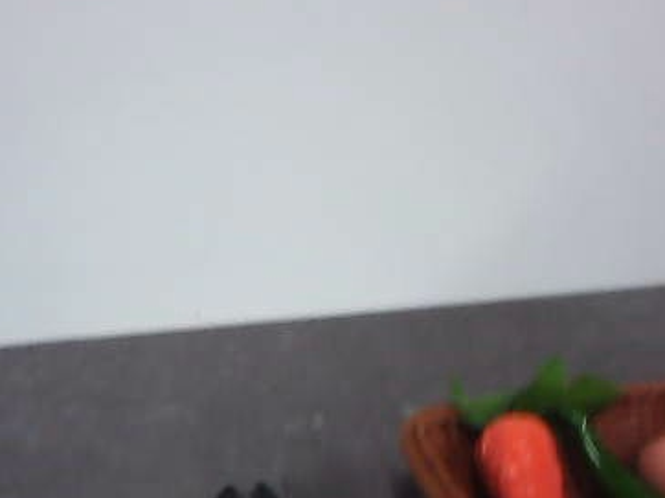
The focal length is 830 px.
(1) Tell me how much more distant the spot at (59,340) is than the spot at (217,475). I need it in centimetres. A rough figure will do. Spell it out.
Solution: twenty-three centimetres
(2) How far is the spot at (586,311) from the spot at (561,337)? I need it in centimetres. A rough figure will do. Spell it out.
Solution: seven centimetres
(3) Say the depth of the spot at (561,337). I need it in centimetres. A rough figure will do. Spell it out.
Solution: seventy centimetres
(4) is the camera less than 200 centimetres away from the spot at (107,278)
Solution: yes
